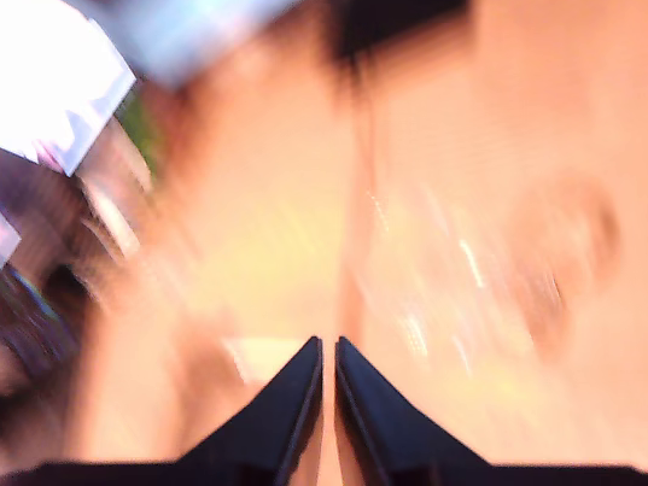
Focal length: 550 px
### How far does the camera sit from the point at (494, 74)?
I'd say 15.2 inches.

### How far does the camera sit from the point at (232, 85)?
I'd say 26.5 inches.

### How far does the camera sit from the point at (605, 31)?
I'd say 13.2 inches.

### How far does the camera sit from the point at (496, 147)?
I'd say 14.5 inches.

### How far does the camera sit from the point at (180, 331)?
I'd say 23.9 inches.

